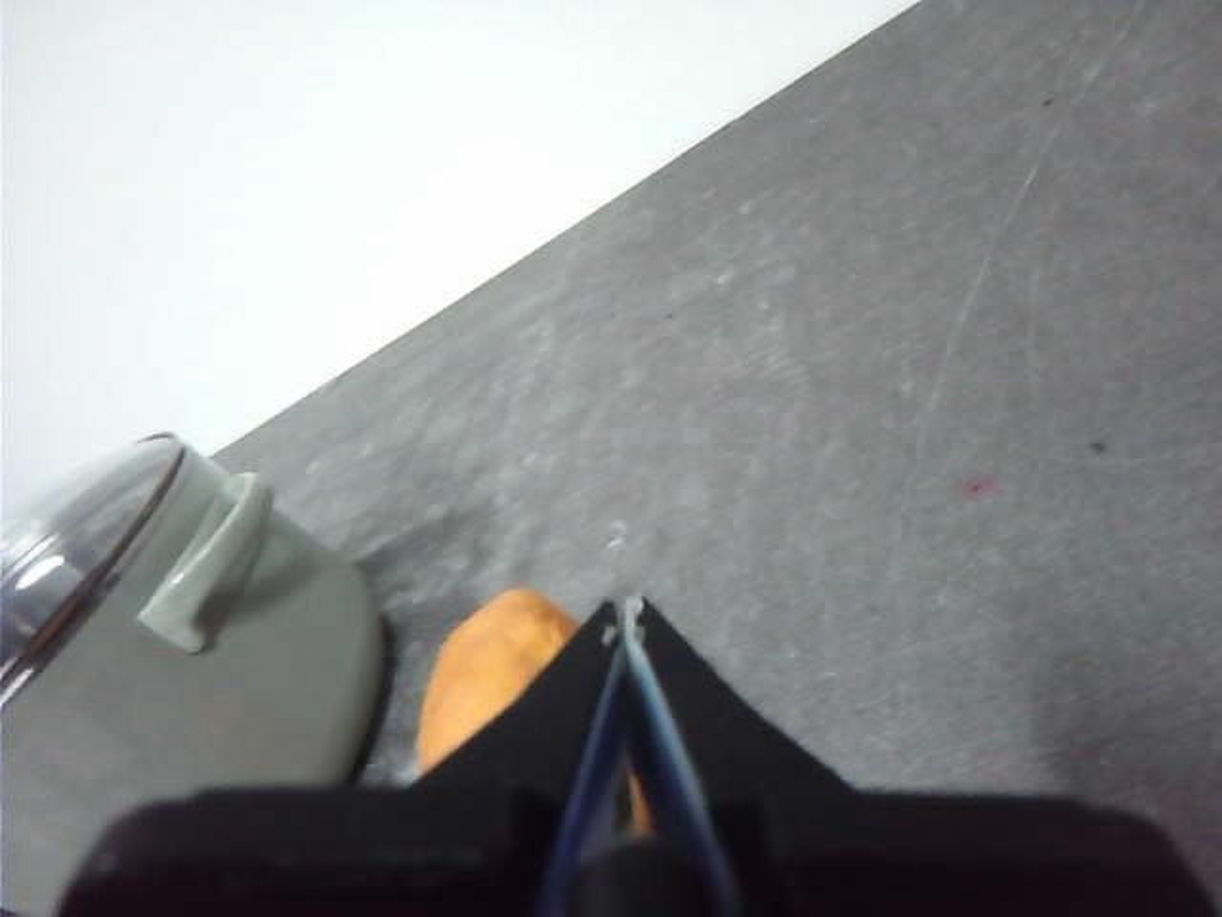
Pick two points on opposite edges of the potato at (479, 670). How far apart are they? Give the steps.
Physical size ≈ 5.9 cm
Edges: (419, 732), (548, 602)
Size in pixels = √((548 - 419)² + (732 - 602)²) = 183 px
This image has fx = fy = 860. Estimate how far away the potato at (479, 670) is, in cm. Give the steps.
Depth = focal length × physical size / size in pixels = 860 × 5.9 / 183 = 27.7 cm
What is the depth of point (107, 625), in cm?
29.5
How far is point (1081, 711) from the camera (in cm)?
21.1
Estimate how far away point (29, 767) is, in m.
0.27
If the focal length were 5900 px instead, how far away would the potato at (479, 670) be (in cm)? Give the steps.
Depth = focal length × physical size / size in pixels = 5900 × 5.9 / 183 = 190.2 cm
